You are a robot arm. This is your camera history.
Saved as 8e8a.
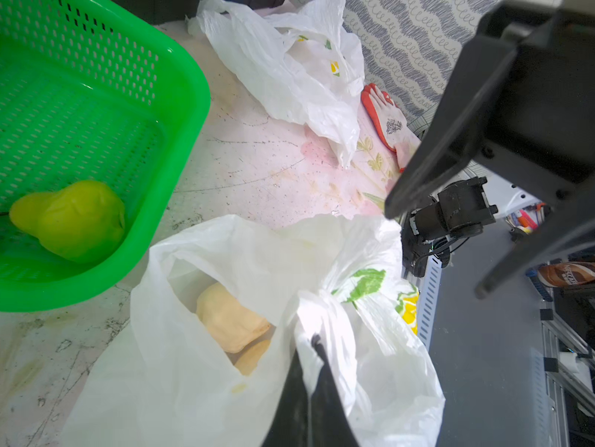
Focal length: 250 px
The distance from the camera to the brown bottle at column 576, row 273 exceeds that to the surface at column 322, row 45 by 172 mm.
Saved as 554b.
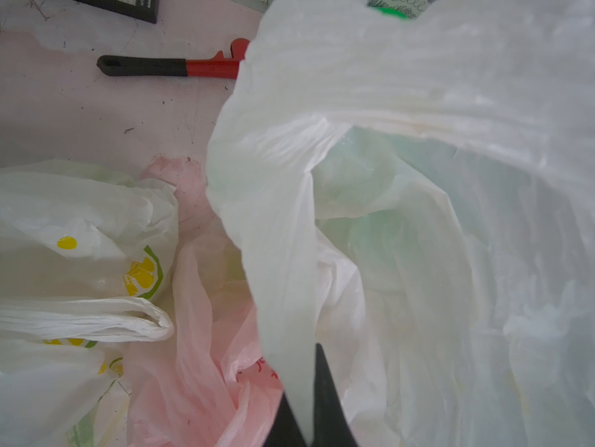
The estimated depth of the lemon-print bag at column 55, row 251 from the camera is 212 mm.
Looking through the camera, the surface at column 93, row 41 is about 354 mm away.
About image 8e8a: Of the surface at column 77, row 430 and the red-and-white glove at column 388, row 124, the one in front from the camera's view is the surface at column 77, row 430.
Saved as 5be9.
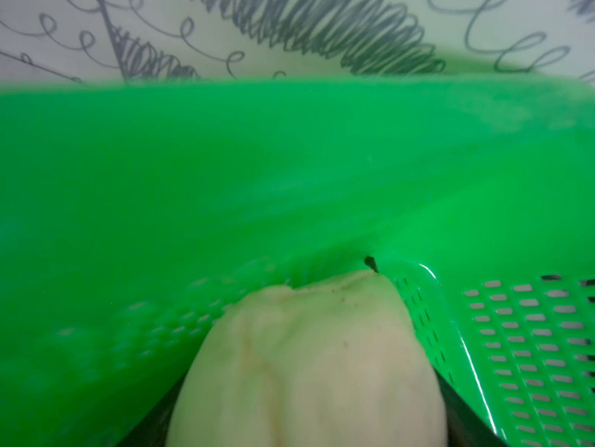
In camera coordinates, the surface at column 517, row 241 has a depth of 108 mm.
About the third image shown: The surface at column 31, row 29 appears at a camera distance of 99 mm.
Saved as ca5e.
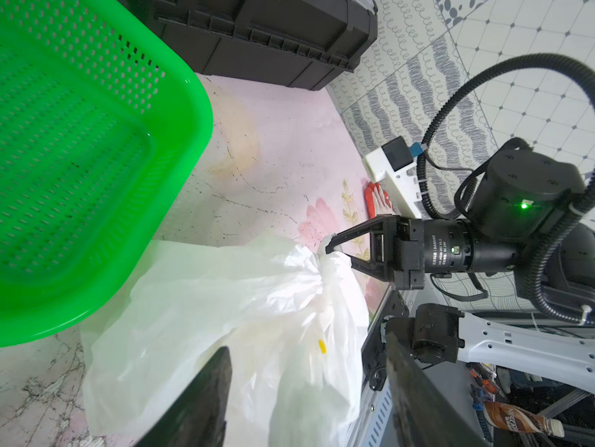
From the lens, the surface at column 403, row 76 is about 563 mm away.
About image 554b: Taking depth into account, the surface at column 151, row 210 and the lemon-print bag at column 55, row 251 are 95 mm apart.
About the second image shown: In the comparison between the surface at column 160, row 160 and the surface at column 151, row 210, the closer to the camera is the surface at column 151, row 210.
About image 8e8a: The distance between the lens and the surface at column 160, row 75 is 292 mm.
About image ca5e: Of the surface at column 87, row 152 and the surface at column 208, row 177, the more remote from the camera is the surface at column 208, row 177.
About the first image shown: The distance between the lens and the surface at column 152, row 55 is 278 mm.
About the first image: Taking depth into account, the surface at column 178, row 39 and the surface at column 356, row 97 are 329 mm apart.
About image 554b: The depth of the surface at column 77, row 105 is 339 mm.
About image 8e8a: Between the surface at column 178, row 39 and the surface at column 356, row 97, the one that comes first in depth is the surface at column 178, row 39.
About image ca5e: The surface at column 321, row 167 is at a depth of 528 mm.
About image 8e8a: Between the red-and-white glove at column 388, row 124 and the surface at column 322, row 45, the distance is 214 mm.
